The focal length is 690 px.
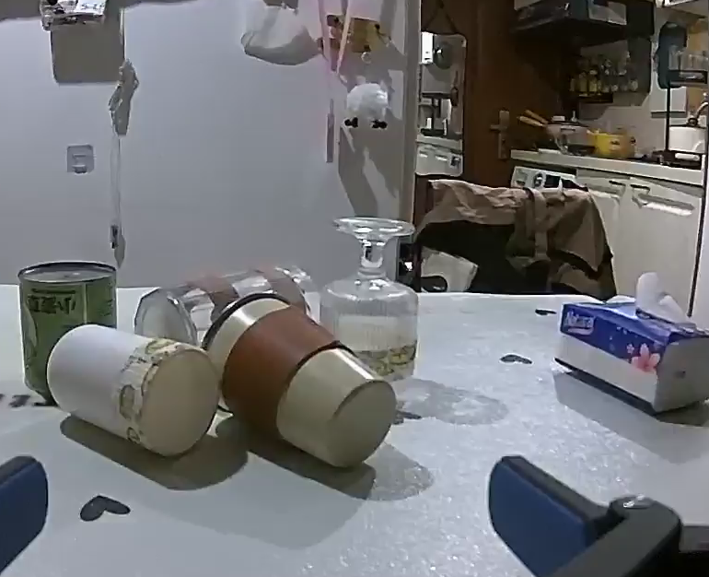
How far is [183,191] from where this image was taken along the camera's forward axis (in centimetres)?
130.9

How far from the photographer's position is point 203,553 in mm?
280

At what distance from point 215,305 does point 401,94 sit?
979 mm

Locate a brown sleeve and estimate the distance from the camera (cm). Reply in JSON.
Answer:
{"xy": [274, 366], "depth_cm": 36.9}

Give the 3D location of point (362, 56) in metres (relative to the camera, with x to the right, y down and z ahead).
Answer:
(0.022, -0.454, 1.297)

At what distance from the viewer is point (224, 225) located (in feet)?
4.373

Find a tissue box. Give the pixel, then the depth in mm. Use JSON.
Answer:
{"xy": [642, 359], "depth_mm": 463}

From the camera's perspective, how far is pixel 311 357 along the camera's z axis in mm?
369

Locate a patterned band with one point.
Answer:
(135,388)

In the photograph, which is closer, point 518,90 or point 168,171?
point 168,171

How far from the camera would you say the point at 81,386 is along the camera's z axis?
36.8 cm

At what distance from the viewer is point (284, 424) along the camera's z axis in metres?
0.366

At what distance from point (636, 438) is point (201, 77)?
1.098 m

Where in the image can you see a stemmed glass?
(370, 303)

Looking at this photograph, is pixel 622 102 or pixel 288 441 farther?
pixel 622 102

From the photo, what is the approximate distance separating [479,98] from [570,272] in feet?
7.247

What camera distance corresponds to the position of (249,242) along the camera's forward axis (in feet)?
4.420

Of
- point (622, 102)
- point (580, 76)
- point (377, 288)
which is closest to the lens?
point (377, 288)

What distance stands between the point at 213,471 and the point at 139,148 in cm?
105.5

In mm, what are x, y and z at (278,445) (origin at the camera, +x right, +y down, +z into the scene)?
(-44, 92, 394)

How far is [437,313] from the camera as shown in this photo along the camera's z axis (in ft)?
2.328
